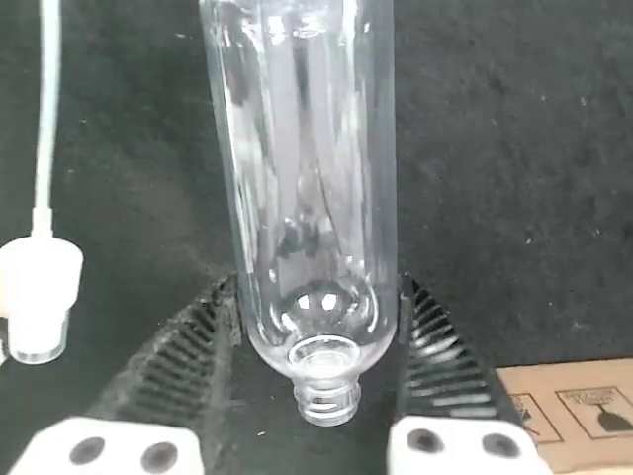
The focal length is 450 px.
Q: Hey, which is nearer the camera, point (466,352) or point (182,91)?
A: Point (466,352) is closer to the camera.
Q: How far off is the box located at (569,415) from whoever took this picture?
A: It's 0.149 meters away.
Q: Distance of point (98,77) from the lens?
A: 0.135 meters.
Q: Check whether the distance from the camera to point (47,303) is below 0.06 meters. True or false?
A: false
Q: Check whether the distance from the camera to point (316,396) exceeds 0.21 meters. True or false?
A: false
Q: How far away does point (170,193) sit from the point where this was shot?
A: Maybe 0.148 meters.
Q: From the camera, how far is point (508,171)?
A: The camera is 0.150 meters from point (508,171).
